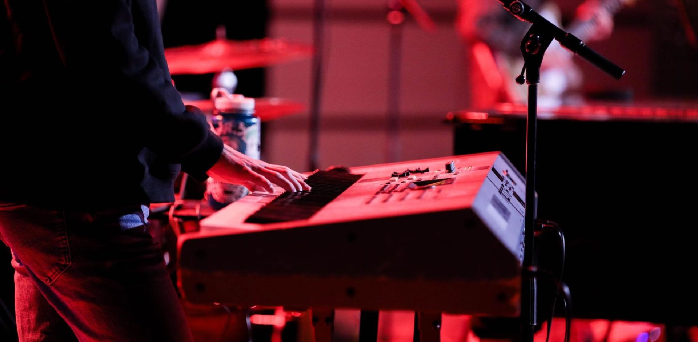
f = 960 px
- estimated width of the plastic water bottle at (235, 136): 0.3 feet.
- viewer distance to the plastic water bottle at (235, 136): 5.4 feet.
- point-to-point distance the plastic water bottle at (235, 136)–the red stage-lit synthesizer at (371, 241): 1.8 feet.
- the plastic water bottle at (235, 136) longest dimension: 0.6 feet.
